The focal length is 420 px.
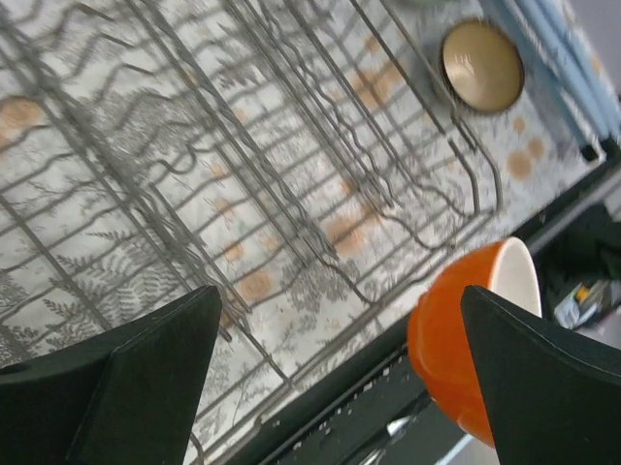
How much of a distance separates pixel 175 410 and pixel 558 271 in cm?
52.9

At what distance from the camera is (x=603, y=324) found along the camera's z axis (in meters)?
0.524

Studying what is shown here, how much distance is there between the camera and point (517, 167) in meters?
0.518

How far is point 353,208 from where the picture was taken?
44.7cm

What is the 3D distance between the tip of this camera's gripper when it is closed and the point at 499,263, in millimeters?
113

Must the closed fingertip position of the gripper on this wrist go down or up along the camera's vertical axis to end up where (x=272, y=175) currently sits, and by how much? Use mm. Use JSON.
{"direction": "up", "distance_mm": 77}

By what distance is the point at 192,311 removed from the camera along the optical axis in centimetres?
12.5

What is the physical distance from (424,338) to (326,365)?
221mm

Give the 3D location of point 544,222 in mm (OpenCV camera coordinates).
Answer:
(308, -14, 521)

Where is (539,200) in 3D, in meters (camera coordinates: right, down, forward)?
(0.301, -0.043, 0.522)

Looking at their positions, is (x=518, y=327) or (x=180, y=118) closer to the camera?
(x=518, y=327)

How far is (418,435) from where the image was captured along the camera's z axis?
1.428 ft

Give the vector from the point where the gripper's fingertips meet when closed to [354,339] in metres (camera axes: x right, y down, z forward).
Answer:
(0.035, 0.092, 0.284)

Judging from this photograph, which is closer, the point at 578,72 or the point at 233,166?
the point at 233,166

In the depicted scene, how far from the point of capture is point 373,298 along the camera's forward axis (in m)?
0.442

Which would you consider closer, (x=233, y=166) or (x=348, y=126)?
(x=233, y=166)

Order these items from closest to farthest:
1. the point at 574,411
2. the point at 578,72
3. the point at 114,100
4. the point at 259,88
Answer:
the point at 574,411 → the point at 114,100 → the point at 259,88 → the point at 578,72

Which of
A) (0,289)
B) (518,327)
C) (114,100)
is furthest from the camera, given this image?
(114,100)

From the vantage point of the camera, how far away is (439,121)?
49.1cm

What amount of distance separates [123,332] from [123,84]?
1.183 feet

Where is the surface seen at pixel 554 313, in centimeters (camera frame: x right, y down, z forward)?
(31.2, 10.4, 50.3)

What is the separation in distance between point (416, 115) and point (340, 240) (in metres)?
0.180

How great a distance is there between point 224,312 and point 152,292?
2.58 inches

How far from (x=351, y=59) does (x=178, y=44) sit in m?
0.182

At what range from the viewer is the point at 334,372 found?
423 millimetres

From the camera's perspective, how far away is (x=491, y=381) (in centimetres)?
11.7

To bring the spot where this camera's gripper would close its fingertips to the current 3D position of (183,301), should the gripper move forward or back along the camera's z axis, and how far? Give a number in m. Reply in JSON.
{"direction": "back", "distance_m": 0.023}
